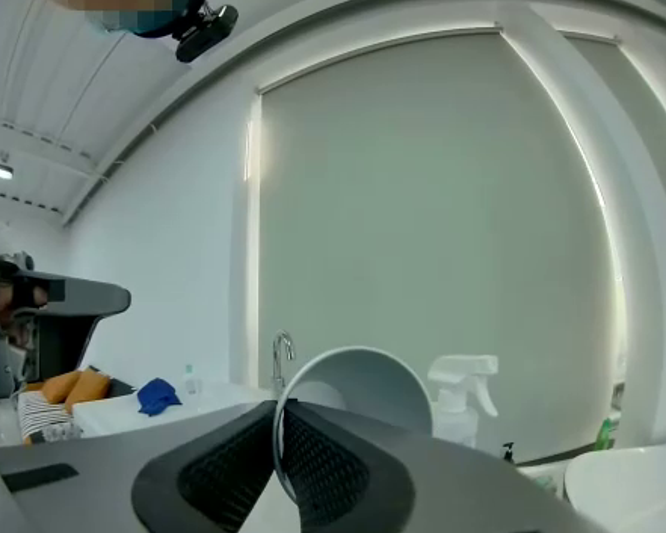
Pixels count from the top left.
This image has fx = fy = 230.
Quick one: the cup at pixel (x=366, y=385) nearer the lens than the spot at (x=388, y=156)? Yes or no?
Yes.
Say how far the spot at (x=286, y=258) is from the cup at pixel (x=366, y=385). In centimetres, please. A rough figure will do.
Looks like 92 centimetres.
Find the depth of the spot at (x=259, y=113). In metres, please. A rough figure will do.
About 1.29 metres from the camera.
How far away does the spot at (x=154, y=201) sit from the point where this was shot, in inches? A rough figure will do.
Somewhere near 48 inches.
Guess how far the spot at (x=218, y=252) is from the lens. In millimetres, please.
I'd estimate 918 millimetres.
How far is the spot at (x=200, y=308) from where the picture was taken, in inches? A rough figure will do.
Approximately 35 inches.
